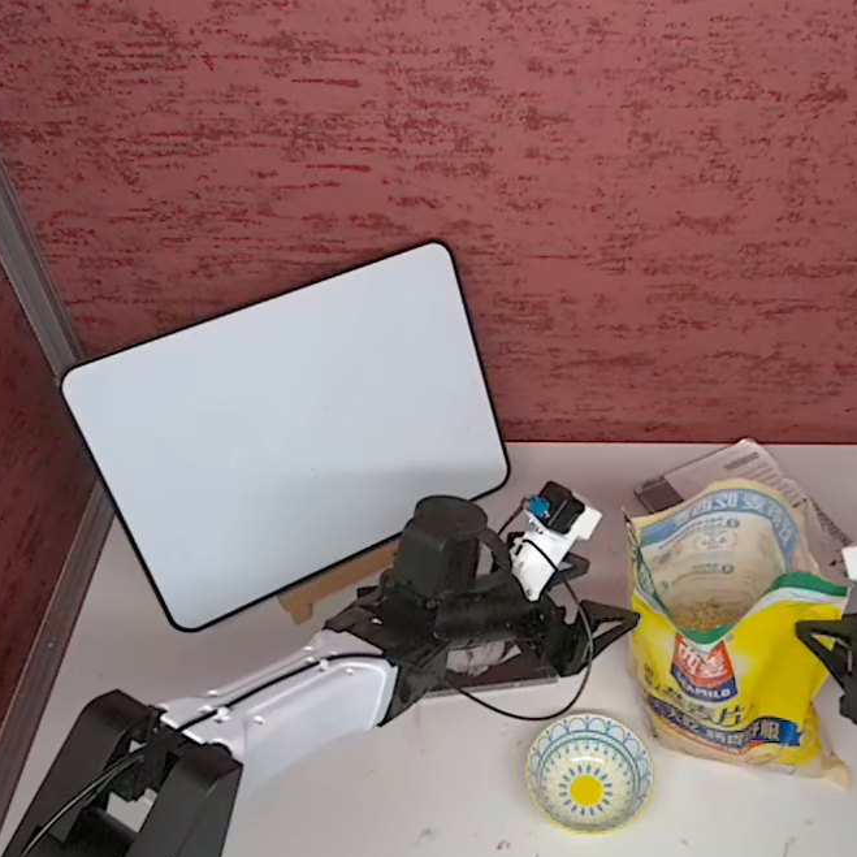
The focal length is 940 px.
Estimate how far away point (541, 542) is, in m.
0.755
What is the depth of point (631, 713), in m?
0.989
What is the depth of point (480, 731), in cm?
97.2
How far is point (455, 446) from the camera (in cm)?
111.1
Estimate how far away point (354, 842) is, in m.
0.910
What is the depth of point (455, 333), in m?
1.041
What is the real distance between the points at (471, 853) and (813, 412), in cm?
71.7
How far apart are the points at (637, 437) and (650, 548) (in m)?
0.447
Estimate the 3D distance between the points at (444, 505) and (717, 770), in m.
0.416
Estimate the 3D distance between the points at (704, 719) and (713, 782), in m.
0.125
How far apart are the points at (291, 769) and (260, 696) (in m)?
0.054
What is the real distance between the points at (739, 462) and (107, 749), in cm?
89.8
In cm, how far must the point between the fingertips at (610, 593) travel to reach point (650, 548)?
5.5
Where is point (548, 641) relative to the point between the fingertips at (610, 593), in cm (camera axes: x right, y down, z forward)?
-5.9, 3.5, -8.1
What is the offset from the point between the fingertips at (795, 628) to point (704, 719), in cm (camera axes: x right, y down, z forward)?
-7.2, 8.5, 3.2
